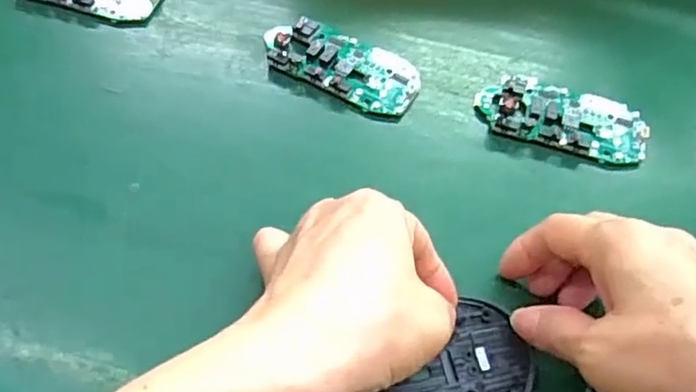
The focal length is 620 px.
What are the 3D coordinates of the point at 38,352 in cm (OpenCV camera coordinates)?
(-13.7, 6.9, 27.8)

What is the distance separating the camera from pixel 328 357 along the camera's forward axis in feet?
0.635

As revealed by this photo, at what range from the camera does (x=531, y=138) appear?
35.5cm

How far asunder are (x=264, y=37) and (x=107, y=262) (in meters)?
0.166

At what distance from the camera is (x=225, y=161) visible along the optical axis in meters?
0.354

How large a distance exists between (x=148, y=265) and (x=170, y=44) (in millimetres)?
147

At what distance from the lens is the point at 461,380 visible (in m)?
0.284

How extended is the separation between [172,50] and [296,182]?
4.65 inches

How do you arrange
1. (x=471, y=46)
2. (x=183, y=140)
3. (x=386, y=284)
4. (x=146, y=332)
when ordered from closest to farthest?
(x=386, y=284) < (x=146, y=332) < (x=183, y=140) < (x=471, y=46)

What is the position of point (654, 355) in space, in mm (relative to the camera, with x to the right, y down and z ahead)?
(102, 53, 208)

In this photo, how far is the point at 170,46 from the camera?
382 mm

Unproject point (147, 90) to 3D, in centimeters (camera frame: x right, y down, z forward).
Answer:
(-11.9, -6.2, 36.8)

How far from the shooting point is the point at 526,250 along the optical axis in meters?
0.293

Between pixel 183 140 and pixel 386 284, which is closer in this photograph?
pixel 386 284

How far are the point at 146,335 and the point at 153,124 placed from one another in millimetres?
125

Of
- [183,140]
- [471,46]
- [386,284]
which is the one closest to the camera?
[386,284]

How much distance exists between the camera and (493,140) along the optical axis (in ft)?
1.208

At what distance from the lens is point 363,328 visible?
0.660ft

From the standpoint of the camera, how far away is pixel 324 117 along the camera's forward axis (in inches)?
14.56

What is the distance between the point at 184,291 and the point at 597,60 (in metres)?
0.432

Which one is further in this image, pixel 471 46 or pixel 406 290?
pixel 471 46

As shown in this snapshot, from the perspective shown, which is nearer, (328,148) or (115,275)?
(115,275)
